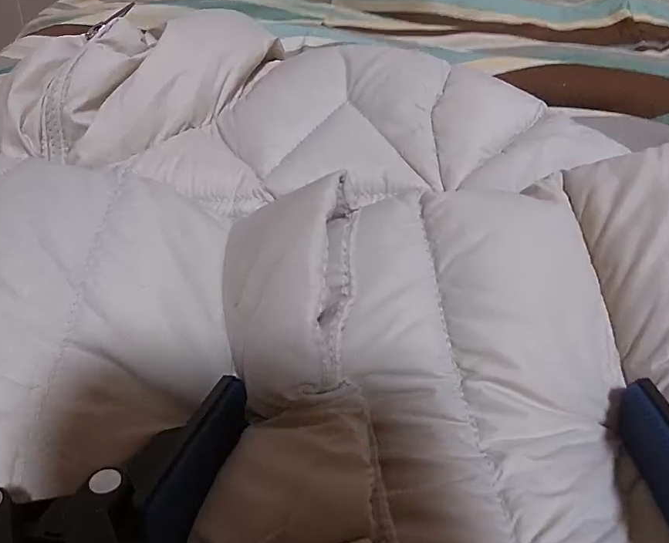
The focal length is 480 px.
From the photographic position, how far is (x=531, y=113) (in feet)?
0.542

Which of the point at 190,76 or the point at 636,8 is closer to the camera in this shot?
the point at 190,76

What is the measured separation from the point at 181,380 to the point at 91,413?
23 mm

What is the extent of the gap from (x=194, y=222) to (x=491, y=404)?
0.289 feet

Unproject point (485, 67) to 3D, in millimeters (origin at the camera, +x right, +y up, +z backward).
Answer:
(83, 119, -249)

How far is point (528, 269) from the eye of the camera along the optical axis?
0.351 ft

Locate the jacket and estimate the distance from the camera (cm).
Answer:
(357,298), 10.4 cm

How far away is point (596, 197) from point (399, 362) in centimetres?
7.4

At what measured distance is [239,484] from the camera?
8.4 cm

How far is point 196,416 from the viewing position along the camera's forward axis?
92 millimetres

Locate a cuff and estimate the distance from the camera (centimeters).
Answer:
(295, 521), 7.4 centimeters

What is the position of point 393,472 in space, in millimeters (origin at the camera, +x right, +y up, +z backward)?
(10, -37, -82)

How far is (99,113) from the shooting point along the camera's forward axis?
0.168 metres

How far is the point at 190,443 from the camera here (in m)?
0.084

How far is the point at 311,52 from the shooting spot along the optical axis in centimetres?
19.7

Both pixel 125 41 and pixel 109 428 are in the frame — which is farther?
pixel 125 41

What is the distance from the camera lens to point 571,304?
0.104 meters

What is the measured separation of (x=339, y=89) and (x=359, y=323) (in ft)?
0.373

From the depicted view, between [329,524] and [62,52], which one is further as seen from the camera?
[62,52]
